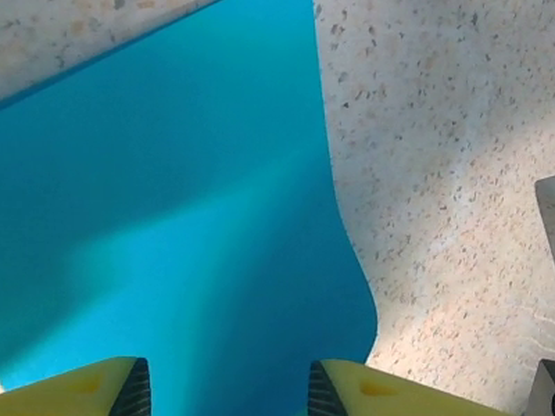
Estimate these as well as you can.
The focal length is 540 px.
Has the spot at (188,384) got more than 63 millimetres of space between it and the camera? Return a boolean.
true
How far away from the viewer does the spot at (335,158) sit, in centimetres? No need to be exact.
Close to 15 centimetres.
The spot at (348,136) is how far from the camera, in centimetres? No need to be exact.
The camera is 15 centimetres from the spot at (348,136).
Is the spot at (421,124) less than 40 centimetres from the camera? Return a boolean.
true
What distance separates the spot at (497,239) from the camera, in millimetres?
It's roughly 265 millimetres from the lens.
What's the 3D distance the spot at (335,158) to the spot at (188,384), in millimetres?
Somewhere around 70 millimetres.
